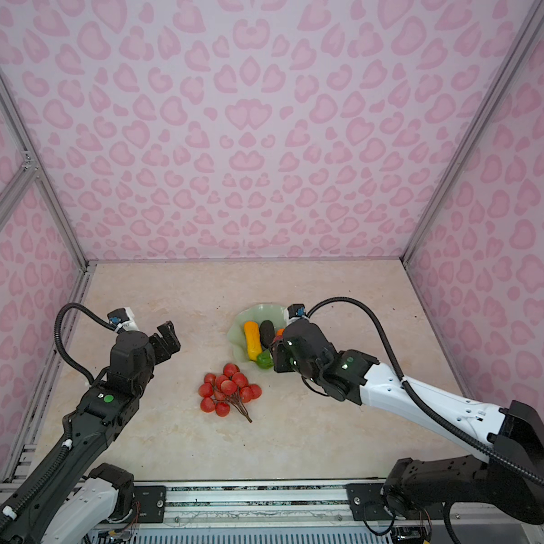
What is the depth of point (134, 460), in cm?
81.3
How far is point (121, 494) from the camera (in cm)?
65.3
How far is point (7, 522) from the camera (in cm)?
40.9
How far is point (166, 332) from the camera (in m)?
0.72
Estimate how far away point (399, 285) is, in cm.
116.8
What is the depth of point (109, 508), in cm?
62.2
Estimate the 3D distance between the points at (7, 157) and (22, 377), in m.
0.59
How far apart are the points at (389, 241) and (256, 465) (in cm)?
88.4
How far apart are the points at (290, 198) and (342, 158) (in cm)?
18.7
